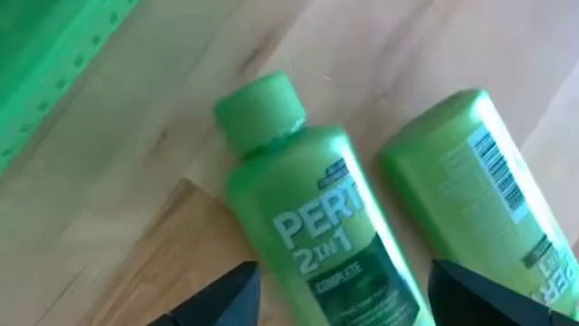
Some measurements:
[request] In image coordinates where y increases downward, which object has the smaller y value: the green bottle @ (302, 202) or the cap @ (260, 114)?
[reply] The cap.
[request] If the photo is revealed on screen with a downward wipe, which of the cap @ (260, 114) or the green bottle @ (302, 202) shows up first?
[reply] The cap.
